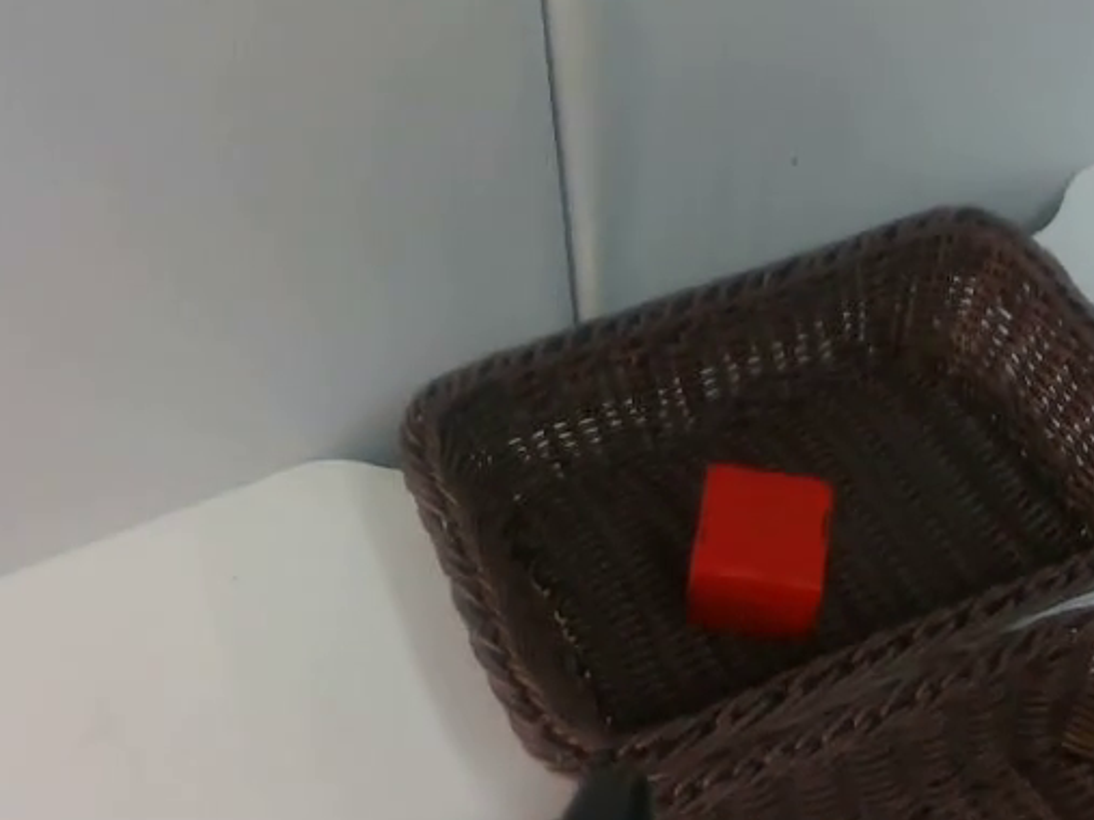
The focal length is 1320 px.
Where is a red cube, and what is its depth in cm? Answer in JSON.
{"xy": [760, 547], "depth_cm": 49.9}
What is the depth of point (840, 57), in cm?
56.3
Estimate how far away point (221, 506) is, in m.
0.59
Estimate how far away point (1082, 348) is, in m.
0.56
